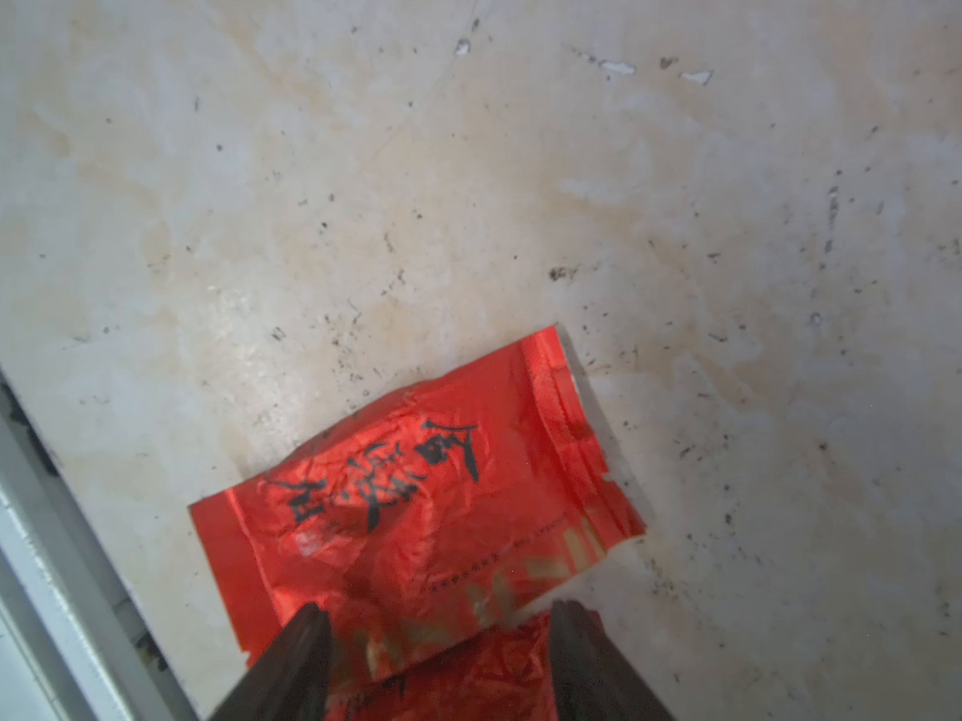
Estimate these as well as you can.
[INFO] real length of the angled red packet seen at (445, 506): 3.8in
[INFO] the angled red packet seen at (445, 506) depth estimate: 3.8in
